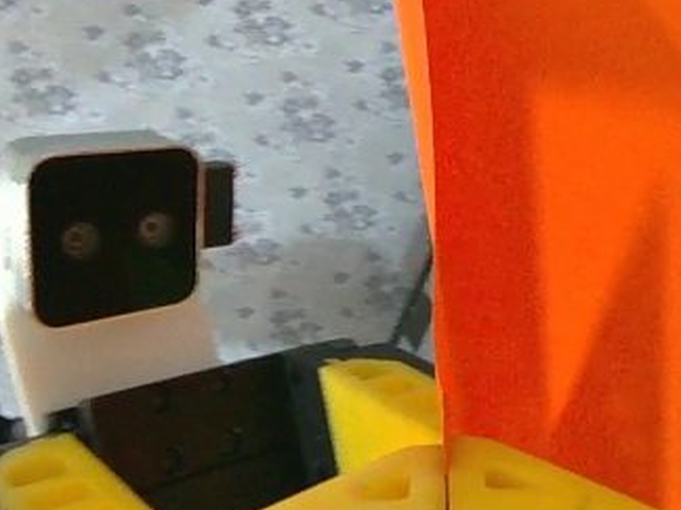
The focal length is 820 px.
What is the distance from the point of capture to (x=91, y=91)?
2.128 ft

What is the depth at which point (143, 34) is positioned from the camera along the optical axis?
63.9 centimetres

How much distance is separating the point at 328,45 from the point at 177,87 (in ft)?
0.406

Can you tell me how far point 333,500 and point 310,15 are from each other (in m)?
0.609

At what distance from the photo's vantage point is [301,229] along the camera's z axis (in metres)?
0.707

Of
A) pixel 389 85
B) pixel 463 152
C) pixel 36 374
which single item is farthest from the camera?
pixel 389 85

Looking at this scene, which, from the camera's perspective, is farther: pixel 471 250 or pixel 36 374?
pixel 36 374

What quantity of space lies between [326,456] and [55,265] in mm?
81

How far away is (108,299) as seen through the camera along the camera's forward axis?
0.685 feet

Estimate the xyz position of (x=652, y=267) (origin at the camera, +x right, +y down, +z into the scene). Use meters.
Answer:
(0.045, 0.002, 0.114)

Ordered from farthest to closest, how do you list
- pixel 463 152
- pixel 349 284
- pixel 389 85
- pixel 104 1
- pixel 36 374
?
pixel 349 284
pixel 389 85
pixel 104 1
pixel 36 374
pixel 463 152

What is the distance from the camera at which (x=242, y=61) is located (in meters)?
0.654

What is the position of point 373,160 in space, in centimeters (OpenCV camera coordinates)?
(2.8, -8.1, 69.4)

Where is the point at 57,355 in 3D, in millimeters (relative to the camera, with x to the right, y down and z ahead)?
(-67, 23, 207)

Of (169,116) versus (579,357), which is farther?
(169,116)

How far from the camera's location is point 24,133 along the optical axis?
25.68 inches

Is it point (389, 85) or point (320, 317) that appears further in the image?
point (320, 317)

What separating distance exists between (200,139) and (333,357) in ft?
1.567

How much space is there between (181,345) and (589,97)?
144 mm

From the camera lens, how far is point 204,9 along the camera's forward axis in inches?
25.11

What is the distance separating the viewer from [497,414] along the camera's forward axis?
0.117 m

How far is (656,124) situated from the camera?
0.358ft

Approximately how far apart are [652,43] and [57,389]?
0.161 metres
